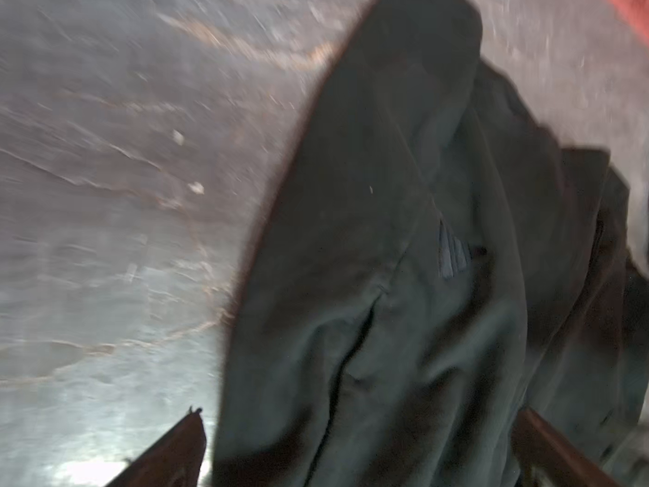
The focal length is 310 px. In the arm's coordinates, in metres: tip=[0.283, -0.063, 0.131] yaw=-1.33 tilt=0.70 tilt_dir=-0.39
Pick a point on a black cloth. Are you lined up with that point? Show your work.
Black cloth: at (432, 308)
Spot straight below the gripper: (274, 350)
Error right in the picture ≈ 0.116 m
Error up in the picture ≈ 0.020 m
Picture right, in the arm's axes = (cos(yaw), sin(yaw)) = (cos(-1.33), sin(-1.33)) = (0.238, -0.971)
Picture up, in the arm's axes = (-sin(yaw), cos(yaw)) = (0.971, 0.238)
Move = error right × picture right + error up × picture up = 0.116 × (0.238, -0.971) + 0.020 × (0.971, 0.238) = (0.047, -0.108) m
New position = tip + move = (0.283, -0.063) + (0.047, -0.108) = (0.330, -0.171) m
Distance to move = √(0.047² + (-0.108)²) = 0.118 m
Lined up (within 0.02 m)? 0.118 ≥ 0.02, so no
